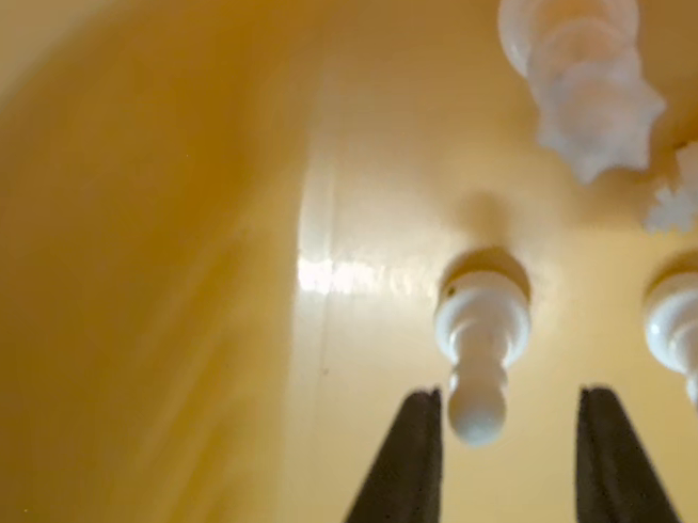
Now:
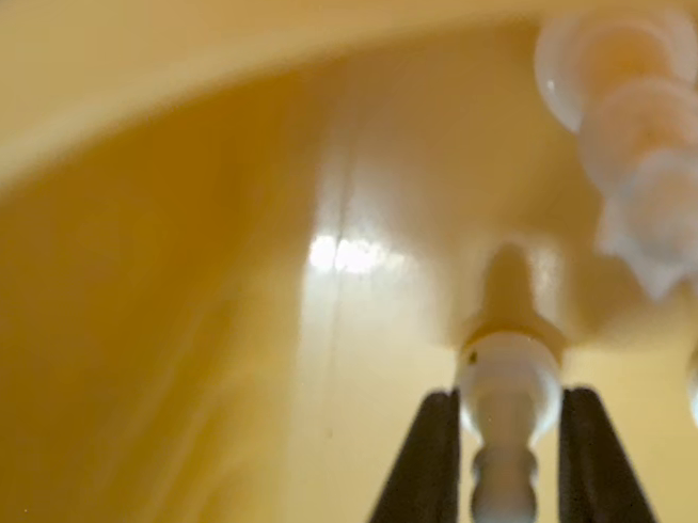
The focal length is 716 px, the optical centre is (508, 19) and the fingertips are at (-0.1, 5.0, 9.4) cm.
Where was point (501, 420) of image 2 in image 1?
[476, 342]
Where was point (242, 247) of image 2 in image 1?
[247, 185]
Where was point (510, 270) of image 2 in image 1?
[484, 215]
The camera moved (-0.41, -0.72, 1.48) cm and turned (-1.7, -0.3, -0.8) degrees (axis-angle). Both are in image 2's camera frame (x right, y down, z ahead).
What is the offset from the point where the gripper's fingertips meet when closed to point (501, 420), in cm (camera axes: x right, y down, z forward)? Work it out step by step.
Same point in image 1: (476, 342)
Lens distortion: small
Without the rotation = (476, 342) rotated by (1.7, 0.3, 0.8) degrees = (476, 316)
Disparity in y = 316 - 420 = -104 px
Pixels from centre = 316 - 19 = 297 px
Depth = (focal length * move down - pixels from centre * move ahead) / disparity = (716 * (-0.72) - 297 * 1.48) / (-104) = (-515.52 - 439.56) / (-104) = -955.08 / (-104) = 9.2 cm
Right of the camera ≈ -0.1 cm
Down from the camera ≈ 4.8 cm
Offset = (right, down, depth) - fingertips = (-0.1, 4.8, 9.2) - (-0.1, 5.0, 9.4) = (0.0, -0.2, -0.2) cm
Between the fingers? yes
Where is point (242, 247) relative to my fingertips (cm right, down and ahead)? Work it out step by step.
Same point in image 1: (247, 185)
Lens distortion: small
Without the rotation = (247, 185) rotated by (1.7, 0.3, 0.8) degrees = (251, 159)
Disparity in y = 159 - 247 = -88 px
Pixels from centre = 159 - 19 = 140 px
Depth = (focal length * move down - pixels from centre * move ahead) / disparity = (716 * (-0.72) - 140 * 1.48) / (-88) = (-515.52 - 207.2) / (-88) = -722.72 / (-88) = 8.2 cm
Right of the camera ≈ -3.0 cm
Down from the camera ≈ 2.4 cm
Offset = (right, down, depth) - fingertips = (-3.0, 2.4, 8.2) - (-0.1, 5.0, 9.4) = (-2.9, -2.6, -1.2) cm
Between the fingers? no
